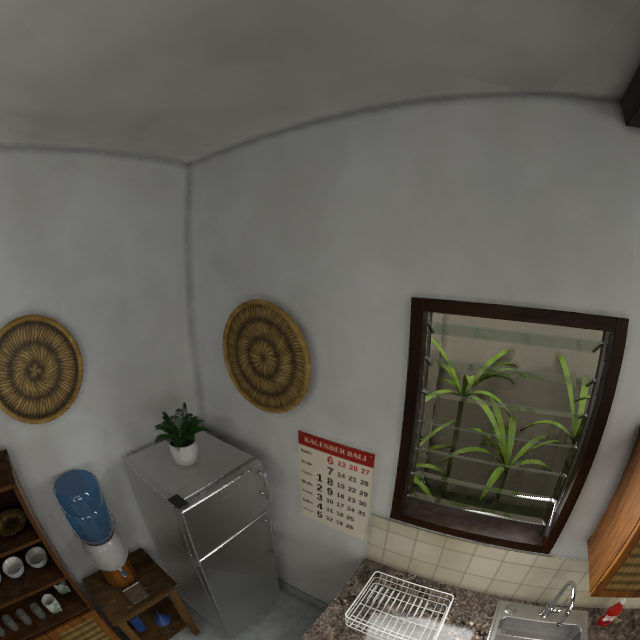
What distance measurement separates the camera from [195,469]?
58.75 inches

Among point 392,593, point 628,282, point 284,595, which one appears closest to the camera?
point 628,282

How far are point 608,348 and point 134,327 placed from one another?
2.145 meters

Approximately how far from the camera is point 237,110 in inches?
43.03

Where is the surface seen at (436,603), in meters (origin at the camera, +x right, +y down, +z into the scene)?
(0.571, 1.391, 1.112)

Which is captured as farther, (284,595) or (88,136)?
(284,595)

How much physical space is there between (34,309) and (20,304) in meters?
0.077

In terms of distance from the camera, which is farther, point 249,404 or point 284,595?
point 284,595

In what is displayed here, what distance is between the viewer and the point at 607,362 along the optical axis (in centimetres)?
80.4

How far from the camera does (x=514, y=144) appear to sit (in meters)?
0.856

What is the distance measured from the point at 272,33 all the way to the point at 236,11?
131 mm

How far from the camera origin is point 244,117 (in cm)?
116.9

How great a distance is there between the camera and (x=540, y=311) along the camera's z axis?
90.6cm

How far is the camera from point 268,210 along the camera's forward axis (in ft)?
4.792

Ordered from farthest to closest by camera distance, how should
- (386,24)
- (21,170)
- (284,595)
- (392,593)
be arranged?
(284,595) → (392,593) → (21,170) → (386,24)

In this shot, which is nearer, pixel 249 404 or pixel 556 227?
pixel 556 227

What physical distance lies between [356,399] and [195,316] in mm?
1115

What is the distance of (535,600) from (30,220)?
303.1cm

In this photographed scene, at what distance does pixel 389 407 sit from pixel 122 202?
1.648 m

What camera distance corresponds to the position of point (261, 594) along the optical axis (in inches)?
66.12

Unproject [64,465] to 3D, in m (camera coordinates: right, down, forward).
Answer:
(-1.333, 0.759, 1.228)

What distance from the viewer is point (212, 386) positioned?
1.919m

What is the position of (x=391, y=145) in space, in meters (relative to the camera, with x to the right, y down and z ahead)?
(0.269, -0.656, 1.096)
